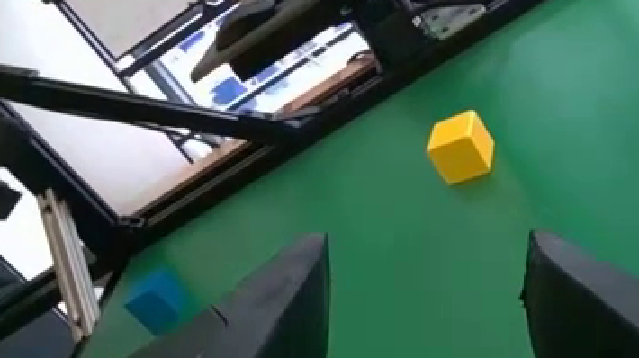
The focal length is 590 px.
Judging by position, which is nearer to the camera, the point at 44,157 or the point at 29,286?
the point at 44,157

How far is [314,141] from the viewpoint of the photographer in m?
0.568

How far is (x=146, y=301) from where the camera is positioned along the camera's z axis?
446 mm

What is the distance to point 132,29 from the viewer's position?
258.2 cm

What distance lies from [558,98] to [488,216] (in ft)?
0.358

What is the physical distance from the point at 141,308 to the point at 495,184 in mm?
277

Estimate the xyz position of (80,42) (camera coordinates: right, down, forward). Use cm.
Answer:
(-107.7, -62.3, 271.6)

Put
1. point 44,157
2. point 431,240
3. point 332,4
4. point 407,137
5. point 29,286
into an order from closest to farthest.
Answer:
point 431,240
point 407,137
point 332,4
point 44,157
point 29,286

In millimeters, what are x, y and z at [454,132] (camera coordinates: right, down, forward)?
(82, -28, 343)

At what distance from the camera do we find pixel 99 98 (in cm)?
54.6

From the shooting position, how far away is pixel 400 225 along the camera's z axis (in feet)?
1.189

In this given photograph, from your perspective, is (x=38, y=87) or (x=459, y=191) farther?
(x=38, y=87)

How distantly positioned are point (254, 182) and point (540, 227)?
0.348 meters

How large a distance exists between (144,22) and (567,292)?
8.820 ft

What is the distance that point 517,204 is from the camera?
1.010 feet

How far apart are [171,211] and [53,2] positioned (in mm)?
2389

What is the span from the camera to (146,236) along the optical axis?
2.020 feet

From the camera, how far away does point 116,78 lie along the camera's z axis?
275.1 cm

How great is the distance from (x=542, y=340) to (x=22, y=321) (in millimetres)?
696

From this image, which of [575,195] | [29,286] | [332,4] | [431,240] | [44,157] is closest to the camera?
[575,195]

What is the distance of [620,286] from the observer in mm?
76

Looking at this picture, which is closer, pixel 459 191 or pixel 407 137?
pixel 459 191

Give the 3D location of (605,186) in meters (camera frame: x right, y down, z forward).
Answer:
(0.142, 0.004, 0.276)
